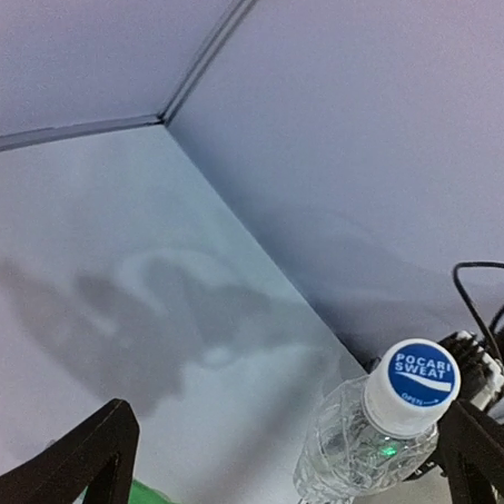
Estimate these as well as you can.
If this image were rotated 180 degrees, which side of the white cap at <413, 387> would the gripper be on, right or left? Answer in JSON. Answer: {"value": "right"}
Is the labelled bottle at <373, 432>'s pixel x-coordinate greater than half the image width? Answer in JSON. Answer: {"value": "yes"}
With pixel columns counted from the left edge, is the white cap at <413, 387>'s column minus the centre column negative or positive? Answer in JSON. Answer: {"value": "positive"}
